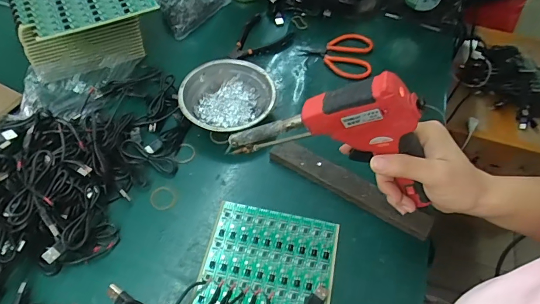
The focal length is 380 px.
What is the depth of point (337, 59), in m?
0.598
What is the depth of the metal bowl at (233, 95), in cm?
52.8
